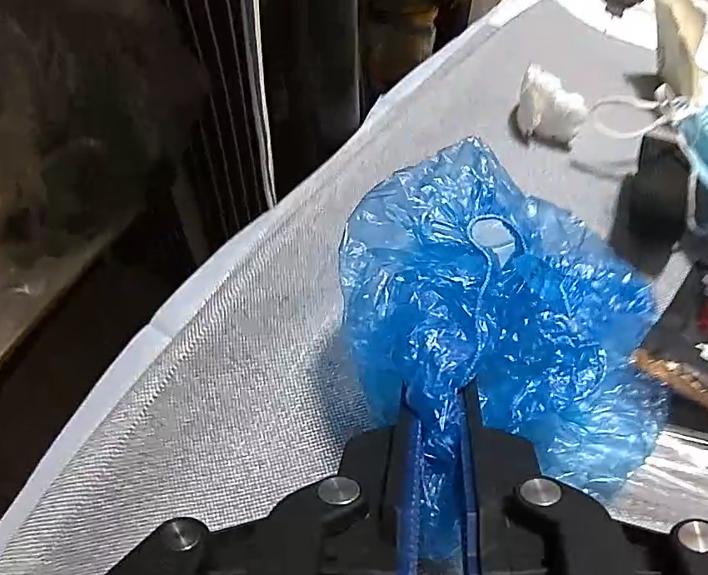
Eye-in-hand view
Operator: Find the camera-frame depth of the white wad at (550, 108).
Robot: 236 millimetres
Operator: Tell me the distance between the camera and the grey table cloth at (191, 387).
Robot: 155 millimetres
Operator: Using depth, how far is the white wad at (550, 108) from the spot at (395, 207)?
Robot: 147 millimetres
